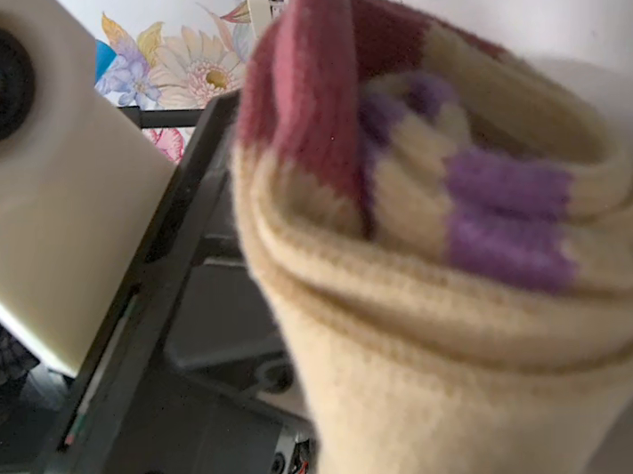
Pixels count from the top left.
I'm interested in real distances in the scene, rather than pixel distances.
the spot at pixel (464, 463) to the spot at pixel (270, 473) straight line: 4.2 inches
the spot at pixel (160, 276) distance from viewpoint: 5.9 inches
distance camera to the spot at pixel (628, 453): 4.4 inches
further back: the spot at pixel (174, 196) or the spot at pixel (392, 257): The spot at pixel (174, 196)
range to the spot at pixel (136, 188): 6.2 inches
farthest of the spot at pixel (464, 463) and the spot at pixel (270, 473): The spot at pixel (270, 473)
spatial distance the spot at pixel (136, 188) to the spot at pixel (628, 453): 4.8 inches
